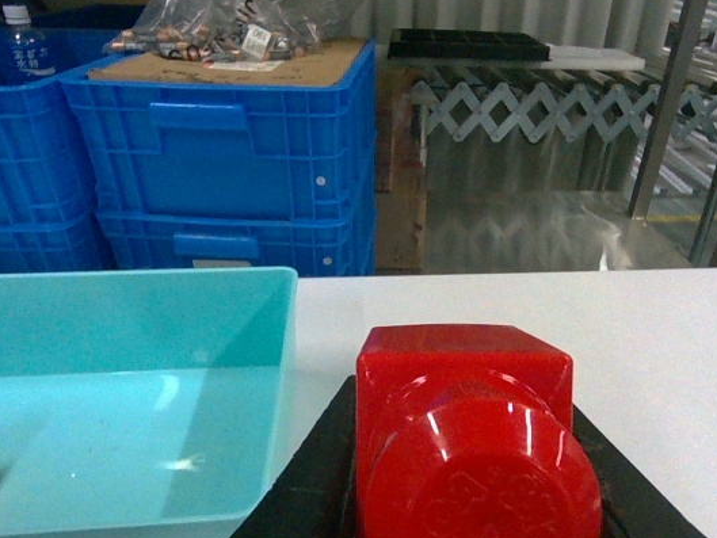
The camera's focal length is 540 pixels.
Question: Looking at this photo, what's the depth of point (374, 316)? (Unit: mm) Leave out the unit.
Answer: 570

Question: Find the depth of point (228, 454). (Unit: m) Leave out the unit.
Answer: 0.41

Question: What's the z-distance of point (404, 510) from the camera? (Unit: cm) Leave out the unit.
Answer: 6

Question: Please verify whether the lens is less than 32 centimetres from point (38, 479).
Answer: No

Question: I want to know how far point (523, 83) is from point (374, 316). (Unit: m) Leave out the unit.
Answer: 1.18

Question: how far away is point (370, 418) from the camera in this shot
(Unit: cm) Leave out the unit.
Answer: 8

